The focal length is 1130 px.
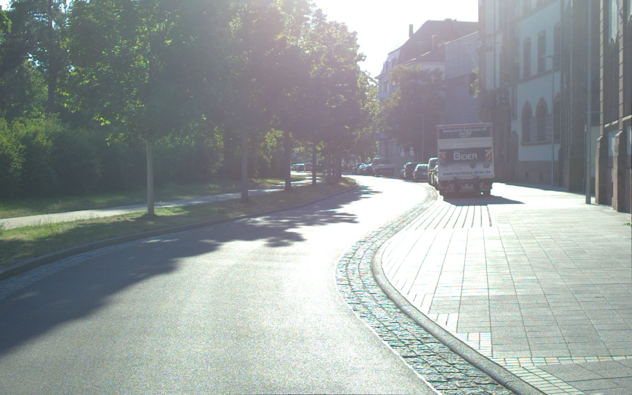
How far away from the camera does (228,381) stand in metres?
7.70

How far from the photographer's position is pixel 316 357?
28.8 feet

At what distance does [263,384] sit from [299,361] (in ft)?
2.75

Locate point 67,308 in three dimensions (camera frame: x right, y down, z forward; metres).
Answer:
(-2.53, 1.18, 11.62)

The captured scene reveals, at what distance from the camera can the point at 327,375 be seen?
805 cm

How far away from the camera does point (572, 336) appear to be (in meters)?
9.62

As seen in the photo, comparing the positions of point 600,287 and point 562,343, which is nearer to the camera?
point 562,343

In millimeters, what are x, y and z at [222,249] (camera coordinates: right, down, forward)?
(-1483, 904, 18358)

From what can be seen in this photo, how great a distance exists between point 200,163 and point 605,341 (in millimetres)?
51256

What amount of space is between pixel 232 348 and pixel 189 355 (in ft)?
1.21

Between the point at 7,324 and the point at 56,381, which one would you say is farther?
the point at 7,324

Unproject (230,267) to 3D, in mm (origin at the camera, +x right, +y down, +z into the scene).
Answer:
(-1140, 1012, 15511)

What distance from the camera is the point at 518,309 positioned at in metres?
11.2

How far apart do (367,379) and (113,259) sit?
31.3 ft

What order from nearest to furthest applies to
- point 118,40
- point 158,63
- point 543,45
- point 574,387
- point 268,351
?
point 574,387, point 268,351, point 118,40, point 158,63, point 543,45

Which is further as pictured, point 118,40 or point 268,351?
point 118,40

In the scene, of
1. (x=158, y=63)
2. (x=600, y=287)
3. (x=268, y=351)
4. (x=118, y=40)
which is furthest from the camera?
(x=158, y=63)

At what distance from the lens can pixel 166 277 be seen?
14230 mm

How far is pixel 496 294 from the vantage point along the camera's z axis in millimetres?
12445

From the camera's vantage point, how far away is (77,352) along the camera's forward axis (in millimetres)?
8949

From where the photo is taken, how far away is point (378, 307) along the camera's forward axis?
1184 centimetres

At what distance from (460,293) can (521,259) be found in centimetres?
364

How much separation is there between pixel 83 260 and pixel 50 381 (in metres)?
9.04
